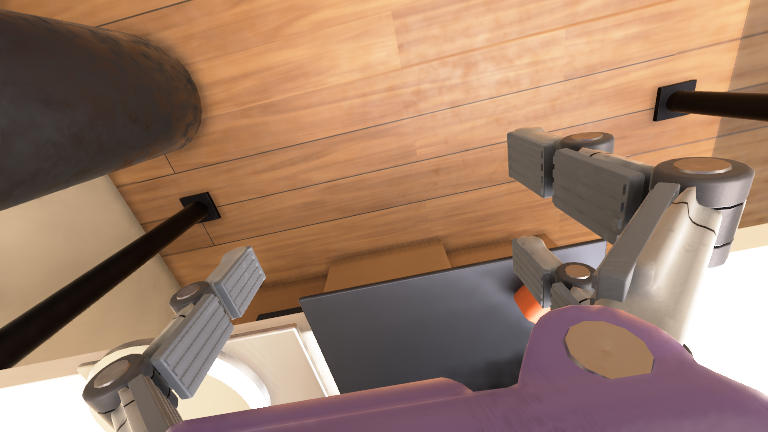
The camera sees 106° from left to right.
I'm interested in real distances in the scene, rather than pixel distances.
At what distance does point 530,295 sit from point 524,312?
0.014 meters

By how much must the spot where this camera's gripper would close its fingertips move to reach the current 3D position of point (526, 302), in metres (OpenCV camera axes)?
(0.116, 0.059, 0.087)

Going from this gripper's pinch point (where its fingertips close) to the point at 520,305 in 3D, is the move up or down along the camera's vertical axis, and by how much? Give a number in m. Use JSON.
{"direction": "down", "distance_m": 0.063}

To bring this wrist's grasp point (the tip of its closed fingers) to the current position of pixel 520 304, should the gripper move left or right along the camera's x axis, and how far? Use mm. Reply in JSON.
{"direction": "right", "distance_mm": 113}

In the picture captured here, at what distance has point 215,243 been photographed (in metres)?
1.073

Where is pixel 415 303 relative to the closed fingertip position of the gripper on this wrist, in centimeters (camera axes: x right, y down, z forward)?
(2.9, 6.7, 10.9)

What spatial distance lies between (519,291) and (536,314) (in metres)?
0.024

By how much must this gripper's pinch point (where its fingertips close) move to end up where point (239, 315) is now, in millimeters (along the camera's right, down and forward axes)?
(-61, 34, -19)

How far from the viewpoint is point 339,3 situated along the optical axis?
77.6 centimetres

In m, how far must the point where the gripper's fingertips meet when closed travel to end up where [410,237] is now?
0.938

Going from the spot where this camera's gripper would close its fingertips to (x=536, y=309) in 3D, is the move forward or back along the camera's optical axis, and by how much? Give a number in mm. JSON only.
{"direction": "forward", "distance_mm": 78}

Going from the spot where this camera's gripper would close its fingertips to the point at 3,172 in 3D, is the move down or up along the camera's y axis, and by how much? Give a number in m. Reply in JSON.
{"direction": "up", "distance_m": 0.073}

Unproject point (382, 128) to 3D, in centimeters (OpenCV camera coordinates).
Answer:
(-0.5, -27.3, 91.2)

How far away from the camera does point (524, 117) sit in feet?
2.973

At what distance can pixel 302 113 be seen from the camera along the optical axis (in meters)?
0.890

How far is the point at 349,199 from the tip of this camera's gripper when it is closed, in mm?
874

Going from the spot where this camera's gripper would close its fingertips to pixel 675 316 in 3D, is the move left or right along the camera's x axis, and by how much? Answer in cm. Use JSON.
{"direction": "right", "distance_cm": 4.1}

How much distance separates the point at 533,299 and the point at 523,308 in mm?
11

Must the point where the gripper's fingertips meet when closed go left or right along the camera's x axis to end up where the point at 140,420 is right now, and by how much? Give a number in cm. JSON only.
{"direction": "left", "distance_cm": 5.6}

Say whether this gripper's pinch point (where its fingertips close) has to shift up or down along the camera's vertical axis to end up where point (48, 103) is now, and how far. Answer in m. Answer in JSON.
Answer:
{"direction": "up", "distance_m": 0.189}
